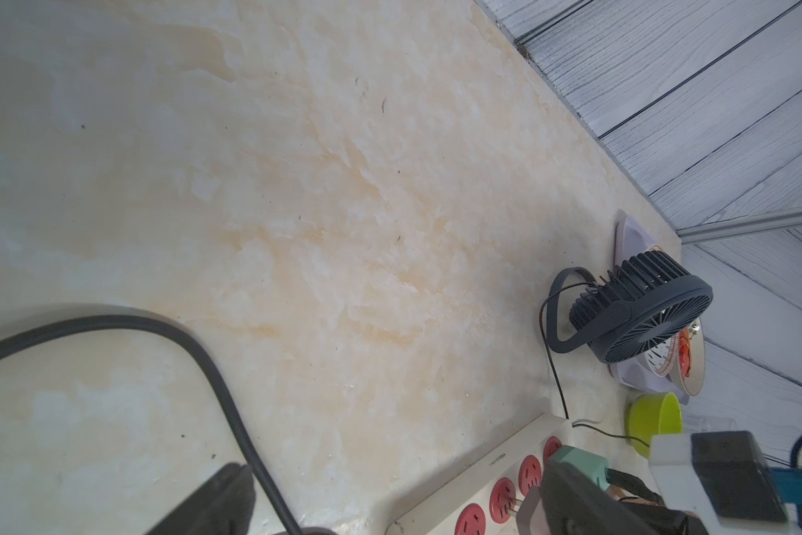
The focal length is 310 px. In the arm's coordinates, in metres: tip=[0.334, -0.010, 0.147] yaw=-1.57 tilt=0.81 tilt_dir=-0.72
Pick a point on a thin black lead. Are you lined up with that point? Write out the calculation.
Thin black lead: at (557, 377)
Where the gripper would land if lowered vertically: (269, 392)
Error right in the picture ~ 0.338 m
Error up in the picture ~ -0.017 m (as if seen from straight overhead; perspective puts the point's pixel above the landing spot)
Picture right, in the arm's axes = (cos(yaw), sin(yaw)) = (cos(-1.57), sin(-1.57)) = (0.001, -1.000)
Picture up, in the arm's axes = (-sin(yaw), cos(yaw)) = (1.000, 0.001)
Move = error right * picture right + error up * picture up = 0.338 * (0.001, -1.000) + (-0.017) * (1.000, 0.001) = (-0.017, -0.338) m
New position = tip + move = (0.334, -0.010) + (-0.017, -0.338) = (0.317, -0.348) m
Length of the move = sqrt((-0.017)**2 + (-0.338)**2) = 0.338 m
Lined up (within 0.02 m)? 0.338 >= 0.02, so no
